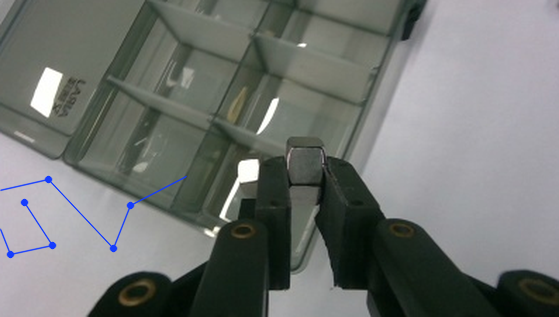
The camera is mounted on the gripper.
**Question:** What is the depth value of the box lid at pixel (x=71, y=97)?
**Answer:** 20.5 cm

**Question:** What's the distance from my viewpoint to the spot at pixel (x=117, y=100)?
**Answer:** 20.1 cm

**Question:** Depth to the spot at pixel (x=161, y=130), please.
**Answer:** 19.4 cm

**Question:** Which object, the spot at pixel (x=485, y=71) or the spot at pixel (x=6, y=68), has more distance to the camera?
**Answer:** the spot at pixel (x=6, y=68)

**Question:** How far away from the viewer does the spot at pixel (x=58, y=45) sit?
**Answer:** 21.5 cm

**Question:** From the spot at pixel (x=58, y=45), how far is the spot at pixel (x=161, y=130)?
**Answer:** 10.4 cm

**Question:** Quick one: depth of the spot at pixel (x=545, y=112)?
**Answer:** 17.2 cm

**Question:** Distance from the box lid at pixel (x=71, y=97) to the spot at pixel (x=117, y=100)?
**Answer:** 3.4 cm

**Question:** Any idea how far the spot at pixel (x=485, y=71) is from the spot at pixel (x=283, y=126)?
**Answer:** 12.3 cm

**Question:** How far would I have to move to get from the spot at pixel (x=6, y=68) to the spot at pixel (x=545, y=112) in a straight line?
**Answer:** 34.8 cm

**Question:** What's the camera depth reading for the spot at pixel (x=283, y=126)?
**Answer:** 18.6 cm

